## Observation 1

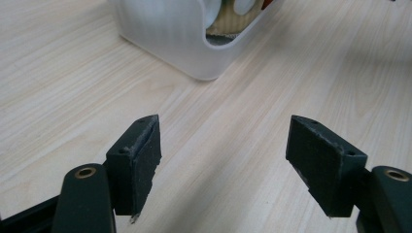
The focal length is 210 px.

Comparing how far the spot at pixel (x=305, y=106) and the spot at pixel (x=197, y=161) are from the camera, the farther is the spot at pixel (x=305, y=106).
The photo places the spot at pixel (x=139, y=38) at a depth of 209 millimetres.
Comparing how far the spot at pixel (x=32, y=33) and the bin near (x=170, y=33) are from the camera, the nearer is the bin near (x=170, y=33).
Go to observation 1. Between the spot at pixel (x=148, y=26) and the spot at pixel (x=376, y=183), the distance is 186 millimetres.
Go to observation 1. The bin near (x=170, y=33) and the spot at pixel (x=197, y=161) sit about 107 millimetres from each other.
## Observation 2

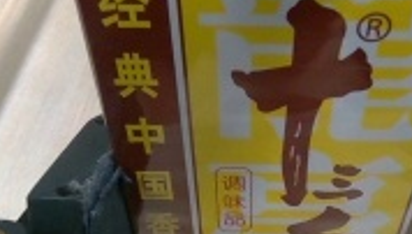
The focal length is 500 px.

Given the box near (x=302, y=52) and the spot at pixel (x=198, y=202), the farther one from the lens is the spot at pixel (x=198, y=202).
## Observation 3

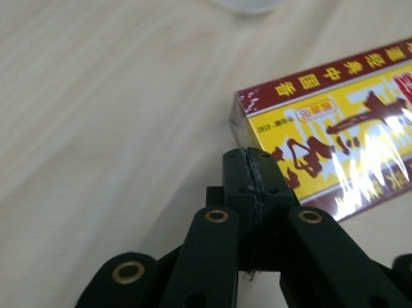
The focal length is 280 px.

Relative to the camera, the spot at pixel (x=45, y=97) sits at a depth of 131 millimetres.
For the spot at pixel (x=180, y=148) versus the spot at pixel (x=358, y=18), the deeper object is the spot at pixel (x=358, y=18).
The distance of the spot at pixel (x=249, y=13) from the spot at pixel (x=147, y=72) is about 65 millimetres.
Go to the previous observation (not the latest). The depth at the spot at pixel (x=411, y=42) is 60 millimetres.
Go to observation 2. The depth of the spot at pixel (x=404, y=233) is 85 millimetres.
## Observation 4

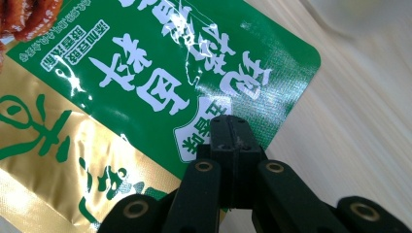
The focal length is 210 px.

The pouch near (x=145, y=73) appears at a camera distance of 121 millimetres.
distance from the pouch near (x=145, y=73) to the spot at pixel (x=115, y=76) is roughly 17 millimetres
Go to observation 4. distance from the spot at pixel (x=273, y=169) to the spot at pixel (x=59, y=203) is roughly 109 millimetres
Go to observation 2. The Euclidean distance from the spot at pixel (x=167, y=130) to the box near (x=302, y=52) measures 23 millimetres.
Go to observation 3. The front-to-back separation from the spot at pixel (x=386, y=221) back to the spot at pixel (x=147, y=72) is 22 millimetres.
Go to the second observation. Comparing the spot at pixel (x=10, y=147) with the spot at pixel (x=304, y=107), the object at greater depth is the spot at pixel (x=10, y=147).
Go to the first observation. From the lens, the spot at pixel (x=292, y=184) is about 167 millimetres away.
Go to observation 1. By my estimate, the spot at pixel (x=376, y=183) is 62 millimetres from the camera.
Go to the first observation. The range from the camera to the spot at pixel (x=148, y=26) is 184 millimetres.
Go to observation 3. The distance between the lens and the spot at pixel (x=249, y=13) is 150 millimetres.
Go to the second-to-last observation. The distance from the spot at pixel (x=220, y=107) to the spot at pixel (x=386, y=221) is 88 millimetres.
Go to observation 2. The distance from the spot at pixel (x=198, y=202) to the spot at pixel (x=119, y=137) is 18 millimetres.
